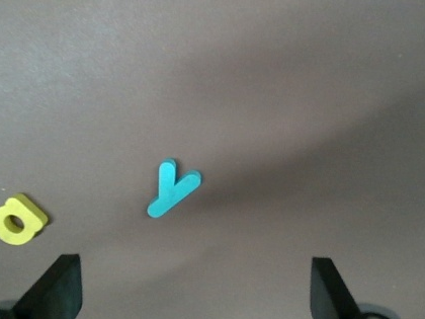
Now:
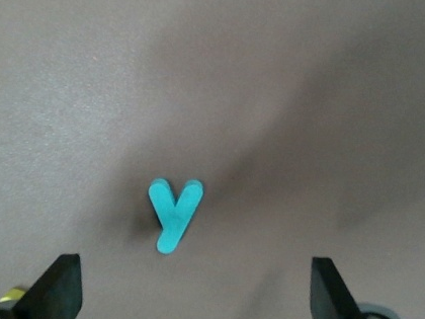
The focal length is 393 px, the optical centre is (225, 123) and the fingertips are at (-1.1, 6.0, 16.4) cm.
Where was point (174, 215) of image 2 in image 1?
[171, 191]
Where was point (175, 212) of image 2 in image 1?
[173, 189]
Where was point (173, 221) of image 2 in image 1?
[168, 195]
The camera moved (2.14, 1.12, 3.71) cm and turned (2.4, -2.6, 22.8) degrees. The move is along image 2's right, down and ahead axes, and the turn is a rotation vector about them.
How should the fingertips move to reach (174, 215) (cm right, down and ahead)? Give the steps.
Same point in image 1: (171, 191)
Lens distortion: small
With the camera's turn undone = (171, 191) rotated by (-2.4, 2.6, -22.8) degrees = (222, 220)
Disparity in x = 222 - 174 = 48 px
Pixels from centre = 222 - 225 = -3 px
Depth = (focal length × move right - pixels from centre × move ahead) / disparity = (393 × 2.14 - (-3) × 3.71) / 48 = (841.02 - (-11.13)) / 48 = 852.15 / 48 = 17.8 cm
Right of the camera = (x - centre x) × depth / focal length = (174 - 225) × 17.8 / 393 = -2.3 cm
Down from the camera = (y - centre y) × depth / focal length = (215 - 123) × 17.8 / 393 = 4.2 cm
From the fingertips = (right, down, depth) - fingertips = (-2.3, 4.2, 17.8) - (-1.1, 6.0, 16.4) = (-1.2, -1.8, 1.4) cm
Would the fingertips close on that exact spot? no
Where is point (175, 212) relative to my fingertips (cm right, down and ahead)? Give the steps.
Same point in image 1: (173, 189)
Lens distortion: small
With the camera's turn undone = (173, 189) rotated by (-2.4, 2.6, -22.8) degrees = (223, 217)
Disparity in x = 223 - 175 = 48 px
Pixels from centre = 223 - 225 = -2 px
Depth = (focal length × move right - pixels from centre × move ahead) / disparity = (393 × 2.14 - (-2) × 3.71) / 48 = (841.02 - (-7.42)) / 48 = 848.44 / 48 = 17.7 cm
Right of the camera = (x - centre x) × depth / focal length = (175 - 225) × 17.7 / 393 = -2.3 cm
Down from the camera = (y - centre y) × depth / focal length = (212 - 123) × 17.7 / 393 = 4.0 cm
From the fingertips = (right, down, depth) - fingertips = (-2.3, 4.0, 17.7) - (-1.1, 6.0, 16.4) = (-1.2, -2.0, 1.3) cm
Would the fingertips close on that exact spot? no
